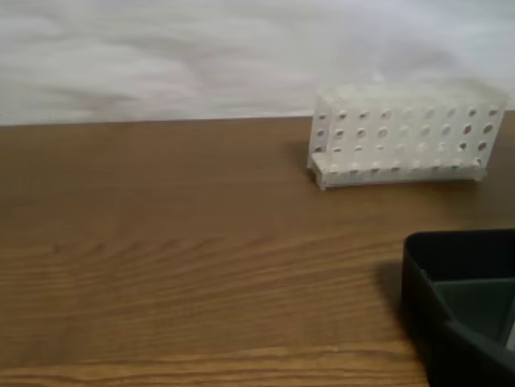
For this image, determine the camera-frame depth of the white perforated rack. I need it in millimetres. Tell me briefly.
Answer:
Roughly 462 mm from the viewpoint.
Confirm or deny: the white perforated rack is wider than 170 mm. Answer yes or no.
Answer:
No
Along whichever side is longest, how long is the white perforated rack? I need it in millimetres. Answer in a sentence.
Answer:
I'd guess 183 mm.
